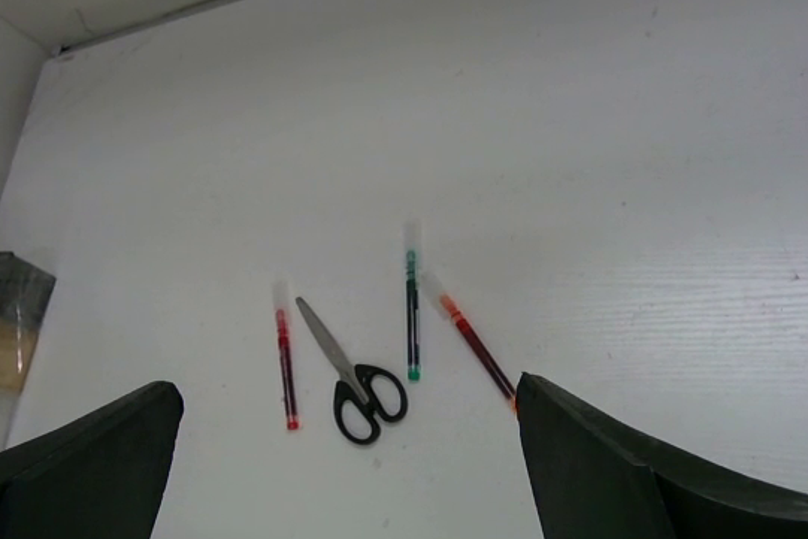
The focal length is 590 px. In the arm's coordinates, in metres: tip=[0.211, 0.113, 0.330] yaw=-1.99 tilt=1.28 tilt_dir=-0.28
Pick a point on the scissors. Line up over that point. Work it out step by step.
Scissors: pixel (353, 388)
Going straight down, the gripper lands at: (550, 488)
Gap right in the image ≈ -0.149 m
Gap up in the image ≈ 0.087 m
Image right, in the arm's axes = (cos(yaw), sin(yaw)) = (cos(-1.99), sin(-1.99)) = (-0.407, -0.913)
Image up, in the arm's axes = (-sin(yaw), cos(yaw)) = (0.913, -0.407)
Move = gap right * image right + gap up * image up = -0.149 * (-0.407, -0.913) + 0.087 * (0.913, -0.407) = (0.140, 0.101) m
Target = tip + move = (0.211, 0.113) + (0.140, 0.101) = (0.351, 0.214) m
Distance to move = sqrt(0.140^2 + 0.101^2) = 0.173 m
Lined up already (within 0.02 m)? 0.173 >= 0.02, so no
